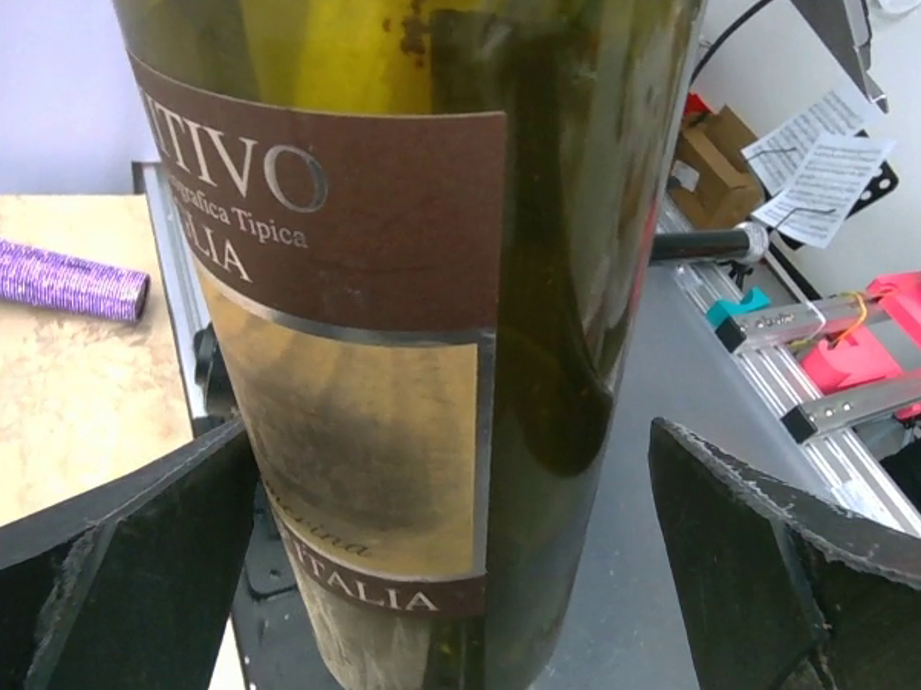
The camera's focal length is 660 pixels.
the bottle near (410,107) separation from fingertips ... 10 centimetres.
